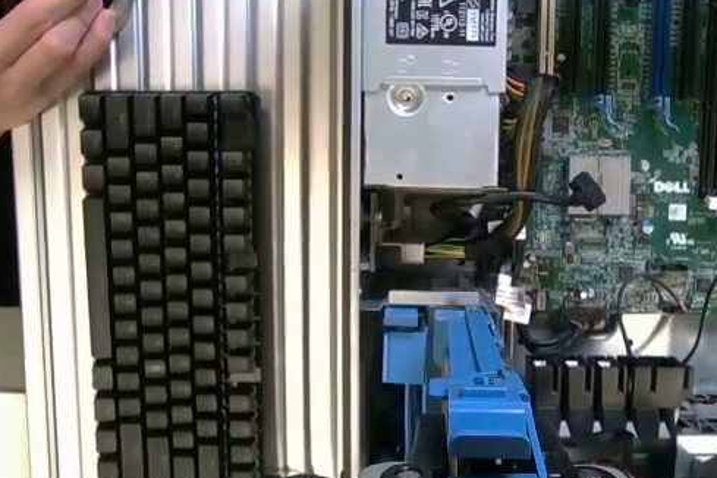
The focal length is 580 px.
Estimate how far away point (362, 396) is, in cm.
29.1
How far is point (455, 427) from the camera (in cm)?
12.7
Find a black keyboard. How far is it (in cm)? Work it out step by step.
Location: (172, 261)
Edges: (91, 330), (257, 323)
Size in the image = sqrt((257 - 91)^2 + (330 - 323)^2) = 166 px
Actual size: about 11.9 cm
Distance from the camera = focal length * actual size / size in the image = 580 * 11.9 / 166 = 41.6 cm
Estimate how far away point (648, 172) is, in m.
0.418
